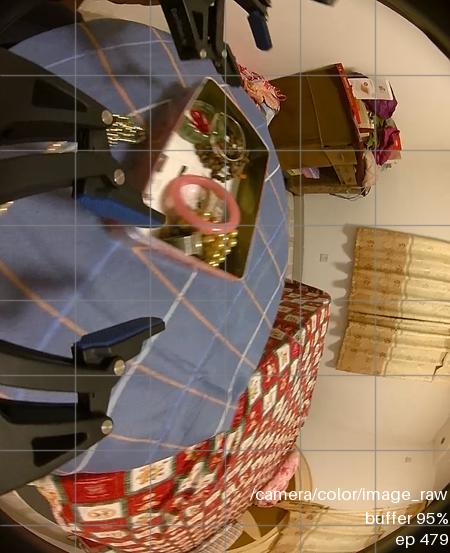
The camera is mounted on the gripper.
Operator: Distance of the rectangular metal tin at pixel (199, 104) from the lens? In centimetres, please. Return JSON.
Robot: {"answer_cm": 20.1}
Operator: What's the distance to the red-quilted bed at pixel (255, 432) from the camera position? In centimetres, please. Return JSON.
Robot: {"answer_cm": 45.4}
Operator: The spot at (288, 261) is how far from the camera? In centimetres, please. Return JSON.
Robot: {"answer_cm": 212.0}
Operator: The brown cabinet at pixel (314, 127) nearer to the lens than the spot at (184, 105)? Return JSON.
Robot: {"answer": false}
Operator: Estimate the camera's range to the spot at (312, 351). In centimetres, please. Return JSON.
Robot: {"answer_cm": 92.2}
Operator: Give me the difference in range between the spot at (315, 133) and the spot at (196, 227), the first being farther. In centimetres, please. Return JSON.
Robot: {"answer_cm": 67.3}
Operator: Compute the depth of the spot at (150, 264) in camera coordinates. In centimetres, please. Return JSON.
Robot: {"answer_cm": 20.0}
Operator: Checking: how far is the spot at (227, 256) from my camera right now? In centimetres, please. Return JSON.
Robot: {"answer_cm": 26.7}
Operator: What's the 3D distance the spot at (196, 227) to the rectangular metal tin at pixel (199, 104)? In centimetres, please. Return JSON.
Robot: {"answer_cm": 16.3}
